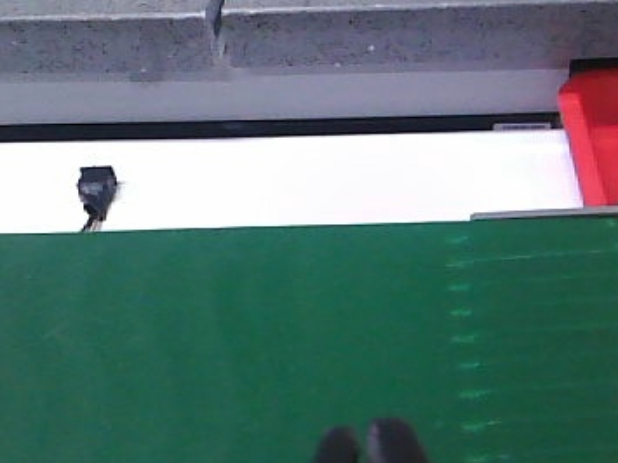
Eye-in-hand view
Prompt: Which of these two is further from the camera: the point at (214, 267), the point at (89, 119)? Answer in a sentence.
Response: Between the point at (214, 267) and the point at (89, 119), the more distant from the lens is the point at (89, 119).

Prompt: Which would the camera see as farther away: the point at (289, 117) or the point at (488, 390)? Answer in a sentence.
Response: Depth comparison of the point at (289, 117) and the point at (488, 390): the farther is the point at (289, 117).

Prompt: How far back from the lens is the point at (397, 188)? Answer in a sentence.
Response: The z-distance from the camera to the point at (397, 188) is 0.540 m.

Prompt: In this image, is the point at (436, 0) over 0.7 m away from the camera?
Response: no

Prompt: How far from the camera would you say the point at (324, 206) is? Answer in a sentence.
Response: Seen from the camera, the point at (324, 206) lies at a depth of 0.533 m.

